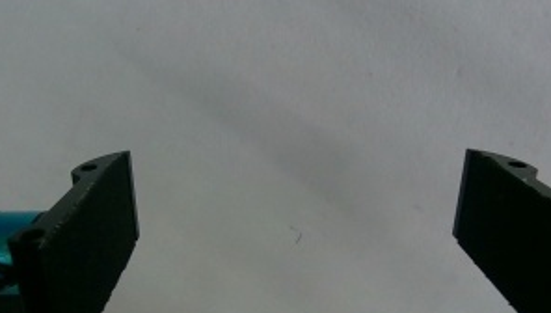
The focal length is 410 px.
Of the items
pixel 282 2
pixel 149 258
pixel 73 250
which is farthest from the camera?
pixel 149 258

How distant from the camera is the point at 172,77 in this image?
0.576ft

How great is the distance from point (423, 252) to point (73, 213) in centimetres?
15.4

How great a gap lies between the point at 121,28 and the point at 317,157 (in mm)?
103

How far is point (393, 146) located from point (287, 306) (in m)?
0.088

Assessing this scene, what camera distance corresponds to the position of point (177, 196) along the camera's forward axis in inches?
7.25

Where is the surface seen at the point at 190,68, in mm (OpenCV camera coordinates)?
(-37, -39, 175)

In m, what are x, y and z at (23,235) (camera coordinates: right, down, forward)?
(-0.042, 0.013, 0.066)

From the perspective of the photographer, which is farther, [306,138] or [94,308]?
[306,138]

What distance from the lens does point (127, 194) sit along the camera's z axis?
0.109 meters

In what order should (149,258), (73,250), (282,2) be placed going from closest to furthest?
(73,250) → (282,2) → (149,258)

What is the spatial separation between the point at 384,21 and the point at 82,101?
0.448 ft

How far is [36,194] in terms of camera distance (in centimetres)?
18.7

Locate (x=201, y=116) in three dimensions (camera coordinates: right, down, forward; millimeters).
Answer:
(-33, -18, 178)

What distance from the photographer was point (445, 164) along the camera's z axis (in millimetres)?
177

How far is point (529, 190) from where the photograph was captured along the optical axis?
0.277 feet

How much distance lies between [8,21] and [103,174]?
5.29 inches

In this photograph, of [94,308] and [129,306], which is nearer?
[94,308]

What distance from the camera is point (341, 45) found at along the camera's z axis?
17.1 centimetres

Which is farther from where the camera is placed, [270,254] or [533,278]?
[270,254]

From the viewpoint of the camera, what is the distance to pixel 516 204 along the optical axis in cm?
8.8

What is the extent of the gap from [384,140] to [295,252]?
64 mm

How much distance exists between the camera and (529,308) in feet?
0.280
